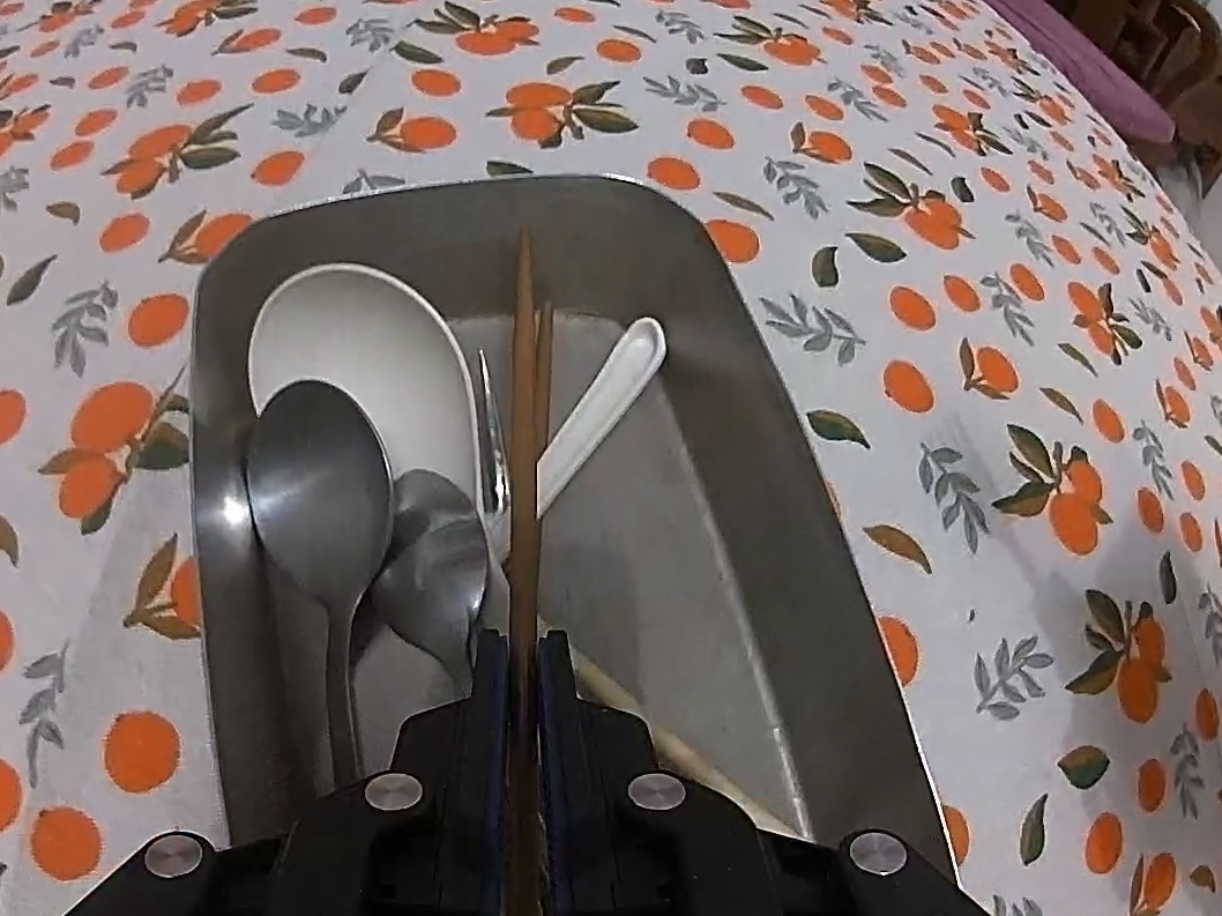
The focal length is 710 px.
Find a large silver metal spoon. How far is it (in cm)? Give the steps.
Pixel: (431, 585)
Opposite edges: (380, 573), (486, 590)
Size in the image = √((486 - 380)² + (590 - 573)²) = 107 px
Real size ≈ 2.3 cm
Depth = focal length × real size / size in the image = 710 × 2.3 / 107 = 15.3 cm
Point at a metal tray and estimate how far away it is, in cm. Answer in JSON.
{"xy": [700, 568], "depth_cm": 18.1}
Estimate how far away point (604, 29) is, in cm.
30.7
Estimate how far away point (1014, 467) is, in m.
0.208
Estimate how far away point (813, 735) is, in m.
0.152
